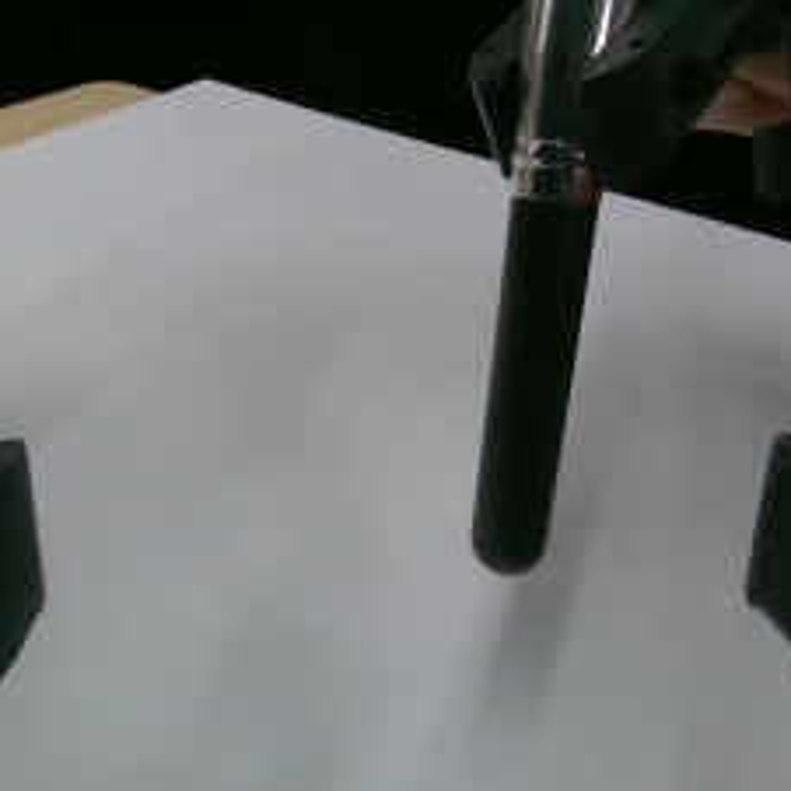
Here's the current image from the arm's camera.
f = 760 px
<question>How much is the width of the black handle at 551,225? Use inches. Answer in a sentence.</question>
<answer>The true width of the black handle at 551,225 is 0.6 in.</answer>
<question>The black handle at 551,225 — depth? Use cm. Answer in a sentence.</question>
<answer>The distance between the lens and the black handle at 551,225 is 14.1 cm.</answer>
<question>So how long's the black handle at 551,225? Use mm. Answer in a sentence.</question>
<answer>Taking its longest dimension, the black handle at 551,225 measures about 75 mm.</answer>
